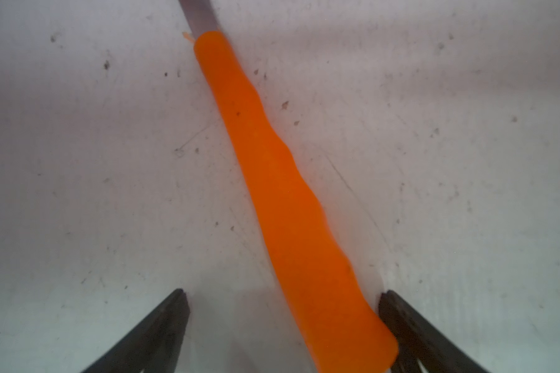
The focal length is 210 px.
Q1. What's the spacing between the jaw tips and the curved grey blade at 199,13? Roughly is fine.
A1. 13cm

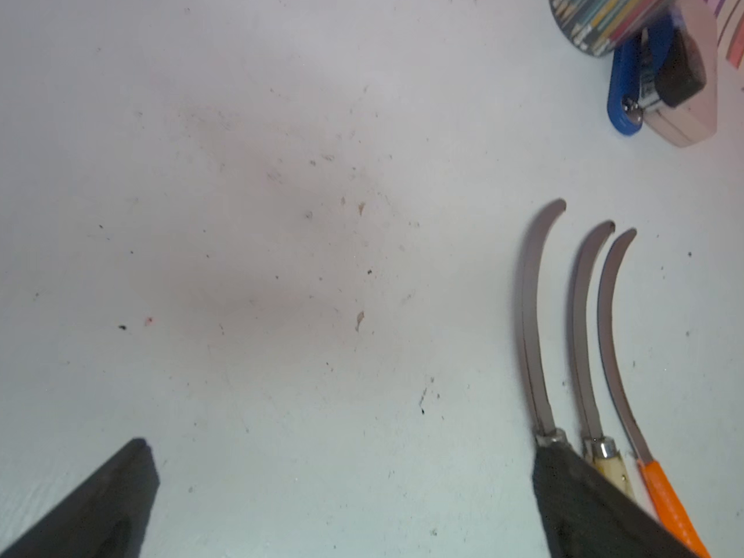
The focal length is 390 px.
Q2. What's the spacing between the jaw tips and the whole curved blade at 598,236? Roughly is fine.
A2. 30cm

